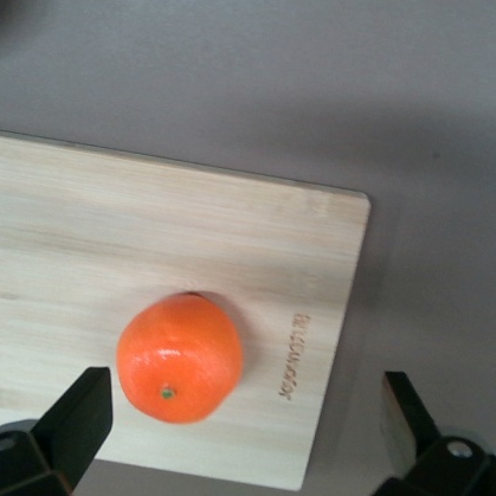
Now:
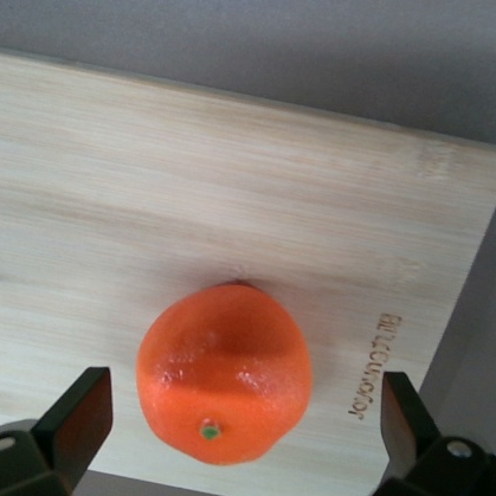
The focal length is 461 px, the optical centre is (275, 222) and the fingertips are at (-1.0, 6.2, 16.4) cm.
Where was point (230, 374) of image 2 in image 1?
[181, 353]
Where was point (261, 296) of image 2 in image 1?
[206, 302]
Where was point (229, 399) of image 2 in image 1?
[180, 370]
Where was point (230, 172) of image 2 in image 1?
[181, 215]
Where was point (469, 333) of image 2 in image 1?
[363, 328]
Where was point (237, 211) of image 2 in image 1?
[187, 242]
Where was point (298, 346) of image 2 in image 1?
[231, 334]
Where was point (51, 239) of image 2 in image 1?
[55, 267]
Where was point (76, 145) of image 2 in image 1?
[74, 199]
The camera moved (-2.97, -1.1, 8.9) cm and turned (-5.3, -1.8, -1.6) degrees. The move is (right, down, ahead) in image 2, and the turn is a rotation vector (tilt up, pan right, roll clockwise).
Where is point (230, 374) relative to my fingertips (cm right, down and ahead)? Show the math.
Match in image 1: (181, 353)
Lens distortion: small
With the camera's turn undone = (181, 353) rotated by (5.3, 1.8, 1.6) degrees = (195, 305)
Shift in y = 305 - 374 = -69 px
Pixels from centre = 305 - 222 = 83 px
Depth = (focal length * move down - pixels from centre * move ahead) / shift = (461 * (-1.1) - 83 * 8.9) / (-69) = (-507.1 - 738.7) / (-69) = -1245.8 / (-69) = 18.1 cm
Right of the camera = (x - centre x) * depth / focal length = (230 - 275) * 18.1 / 461 = -1.8 cm
Down from the camera = (y - centre y) * depth / focal length = (374 - 222) * 18.1 / 461 = 6.0 cm
From the fingertips = (right, down, depth) - fingertips = (-1.8, 6.0, 18.1) - (-1.0, 6.2, 16.4) = (-0.8, -0.2, 1.7) cm
Between the fingers? no
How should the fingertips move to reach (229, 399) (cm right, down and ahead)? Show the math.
Match in image 1: (180, 370)
Lens distortion: small
With the camera's turn undone = (180, 370) rotated by (5.3, 1.8, 1.6) degrees = (194, 321)
Shift in y = 321 - 399 = -78 px
Pixels from centre = 321 - 222 = 99 px
Depth = (focal length * move down - pixels from centre * move ahead) / shift = (461 * (-1.1) - 99 * 8.9) / (-78) = (-507.1 - 881.1) / (-78) = -1388.2 / (-78) = 17.8 cm
Right of the camera = (x - centre x) * depth / focal length = (229 - 275) * 17.8 / 461 = -1.8 cm
Down from the camera = (y - centre y) * depth / focal length = (399 - 222) * 17.8 / 461 = 6.8 cm
From the fingertips = (right, down, depth) - fingertips = (-1.8, 6.8, 17.8) - (-1.0, 6.2, 16.4) = (-0.8, 0.6, 1.4) cm
Between the fingers? maybe
